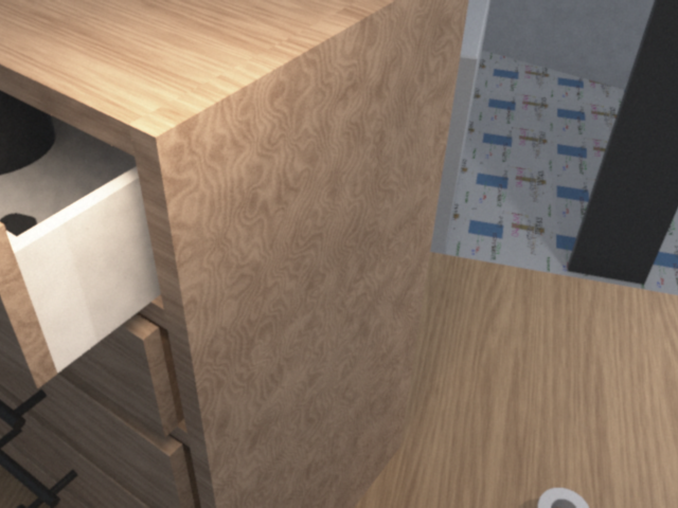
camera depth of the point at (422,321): 106.8 centimeters
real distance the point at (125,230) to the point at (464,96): 137.1 centimeters
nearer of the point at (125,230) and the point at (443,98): The point at (125,230)
